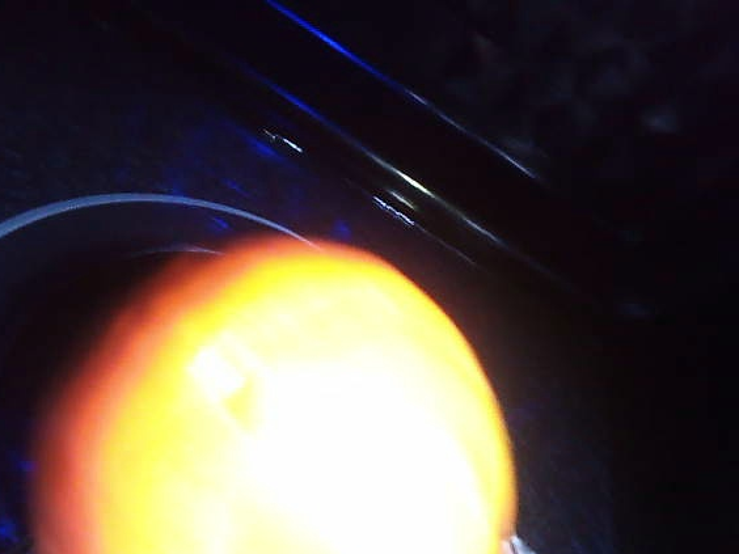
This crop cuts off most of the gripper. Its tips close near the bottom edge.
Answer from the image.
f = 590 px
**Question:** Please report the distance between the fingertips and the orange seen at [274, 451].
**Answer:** about 0.8 in

